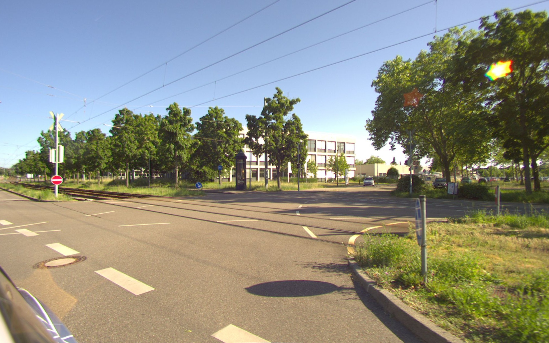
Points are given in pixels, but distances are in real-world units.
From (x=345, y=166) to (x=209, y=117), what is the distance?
1573 inches

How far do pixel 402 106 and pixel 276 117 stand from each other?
555 inches

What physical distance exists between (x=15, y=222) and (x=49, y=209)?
4391mm

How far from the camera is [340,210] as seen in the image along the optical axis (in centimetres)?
1355

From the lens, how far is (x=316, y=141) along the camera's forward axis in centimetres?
7859

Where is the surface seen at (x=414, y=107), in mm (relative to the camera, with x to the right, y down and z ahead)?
(12621, -5331, 24909)

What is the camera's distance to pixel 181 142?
2529 cm

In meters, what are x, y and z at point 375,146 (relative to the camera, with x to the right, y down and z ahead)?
(11.69, -2.60, 31.76)

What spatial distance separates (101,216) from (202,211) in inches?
156

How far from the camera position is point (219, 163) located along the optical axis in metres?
41.3

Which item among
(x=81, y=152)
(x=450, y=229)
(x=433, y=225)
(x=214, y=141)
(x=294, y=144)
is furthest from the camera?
(x=81, y=152)

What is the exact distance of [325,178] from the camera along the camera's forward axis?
79959mm

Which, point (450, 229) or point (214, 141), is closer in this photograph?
point (450, 229)

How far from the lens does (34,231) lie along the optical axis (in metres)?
8.09

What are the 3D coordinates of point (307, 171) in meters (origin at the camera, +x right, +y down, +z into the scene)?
(8.11, 0.14, 61.42)

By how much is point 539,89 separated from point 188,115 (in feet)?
81.7

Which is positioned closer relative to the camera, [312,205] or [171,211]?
[171,211]

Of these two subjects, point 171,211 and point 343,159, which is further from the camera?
point 343,159

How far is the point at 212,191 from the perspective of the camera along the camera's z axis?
39382mm

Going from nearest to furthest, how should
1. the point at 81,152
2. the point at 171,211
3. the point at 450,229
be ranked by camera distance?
the point at 450,229 → the point at 171,211 → the point at 81,152

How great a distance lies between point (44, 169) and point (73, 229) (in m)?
86.1

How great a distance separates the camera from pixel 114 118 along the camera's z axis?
110ft

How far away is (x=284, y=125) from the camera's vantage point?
3635 cm
